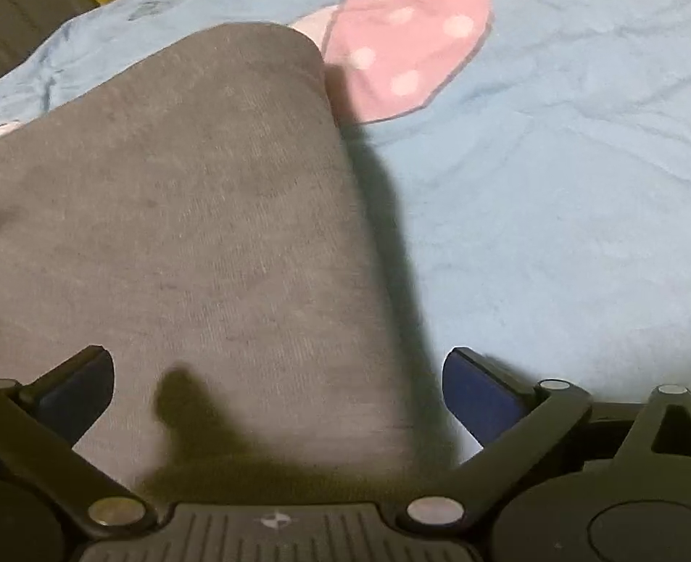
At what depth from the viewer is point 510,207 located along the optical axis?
0.193m

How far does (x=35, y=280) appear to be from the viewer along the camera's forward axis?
0.593 feet

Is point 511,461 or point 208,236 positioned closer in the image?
point 511,461

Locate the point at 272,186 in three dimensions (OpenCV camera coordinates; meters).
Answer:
(-0.023, -0.030, 0.168)

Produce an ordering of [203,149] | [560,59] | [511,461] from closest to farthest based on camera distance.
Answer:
[511,461] < [203,149] < [560,59]

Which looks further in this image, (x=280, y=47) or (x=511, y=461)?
(x=280, y=47)

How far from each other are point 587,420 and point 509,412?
0.065ft

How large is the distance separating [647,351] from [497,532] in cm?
11.7

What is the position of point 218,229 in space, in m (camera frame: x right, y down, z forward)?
(-0.040, -0.016, 0.168)

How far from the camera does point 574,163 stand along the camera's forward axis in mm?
188

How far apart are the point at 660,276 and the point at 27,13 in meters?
1.349

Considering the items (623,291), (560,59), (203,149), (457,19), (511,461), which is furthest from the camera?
(457,19)

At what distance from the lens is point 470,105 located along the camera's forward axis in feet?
0.742

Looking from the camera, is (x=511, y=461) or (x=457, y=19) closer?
(x=511, y=461)

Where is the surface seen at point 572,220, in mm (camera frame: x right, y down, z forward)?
(81, -20, 179)

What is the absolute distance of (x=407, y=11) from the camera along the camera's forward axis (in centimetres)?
26.9

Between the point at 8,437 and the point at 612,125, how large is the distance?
0.697 feet

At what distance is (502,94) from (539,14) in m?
0.055

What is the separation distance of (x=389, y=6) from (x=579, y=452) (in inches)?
10.51

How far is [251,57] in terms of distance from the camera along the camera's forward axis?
19.2 cm

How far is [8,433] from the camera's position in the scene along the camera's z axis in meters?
0.068

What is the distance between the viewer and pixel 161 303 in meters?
0.163

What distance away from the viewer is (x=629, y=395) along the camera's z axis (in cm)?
14.3
